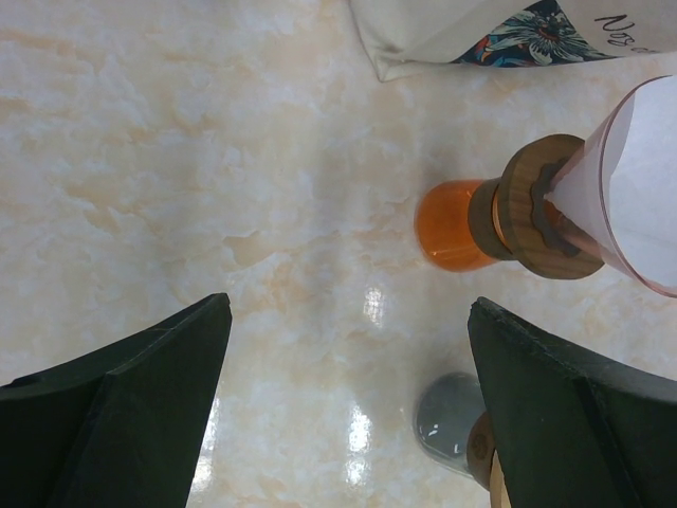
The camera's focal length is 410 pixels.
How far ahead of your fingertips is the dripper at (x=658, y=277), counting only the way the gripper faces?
41 millimeters or so.
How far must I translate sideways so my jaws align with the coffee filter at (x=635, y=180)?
My estimate is 136 millimeters to the right.
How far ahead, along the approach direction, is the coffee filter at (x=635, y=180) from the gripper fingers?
71 millimeters more.
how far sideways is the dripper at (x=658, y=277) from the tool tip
154 millimeters to the right, roughly.
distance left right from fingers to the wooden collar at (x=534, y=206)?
122 millimeters to the right, more or less.
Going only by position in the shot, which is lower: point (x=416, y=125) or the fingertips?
In the shot, the fingertips appear lower than point (x=416, y=125).
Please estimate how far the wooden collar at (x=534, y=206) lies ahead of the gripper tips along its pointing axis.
About 116 millimeters, forward only.
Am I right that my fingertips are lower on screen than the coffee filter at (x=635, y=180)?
Yes.
